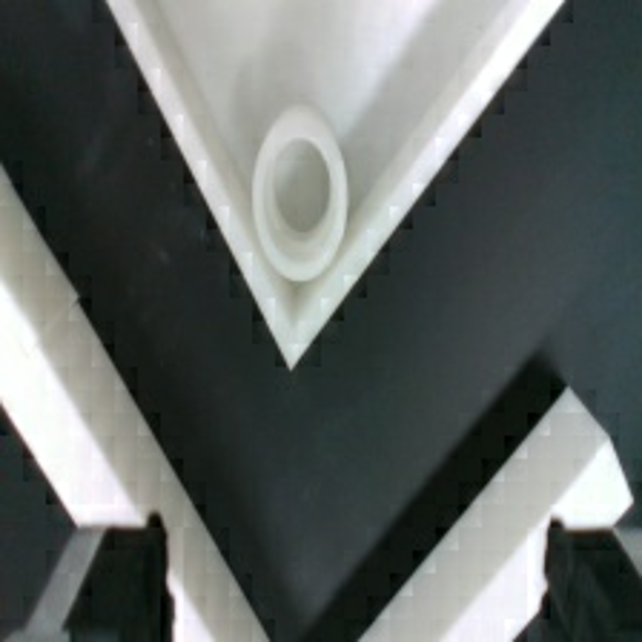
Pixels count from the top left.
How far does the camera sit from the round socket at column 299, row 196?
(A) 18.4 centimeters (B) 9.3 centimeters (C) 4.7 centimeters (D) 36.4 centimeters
A

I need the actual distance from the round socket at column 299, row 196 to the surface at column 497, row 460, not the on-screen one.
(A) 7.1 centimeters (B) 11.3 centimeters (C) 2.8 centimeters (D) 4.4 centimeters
B

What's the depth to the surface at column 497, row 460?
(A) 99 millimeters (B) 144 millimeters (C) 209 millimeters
C

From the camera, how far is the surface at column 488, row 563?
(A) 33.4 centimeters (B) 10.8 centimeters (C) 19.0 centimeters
C

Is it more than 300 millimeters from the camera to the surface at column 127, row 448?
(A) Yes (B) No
B

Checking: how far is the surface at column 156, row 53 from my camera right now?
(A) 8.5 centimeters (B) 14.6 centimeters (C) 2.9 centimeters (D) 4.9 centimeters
B

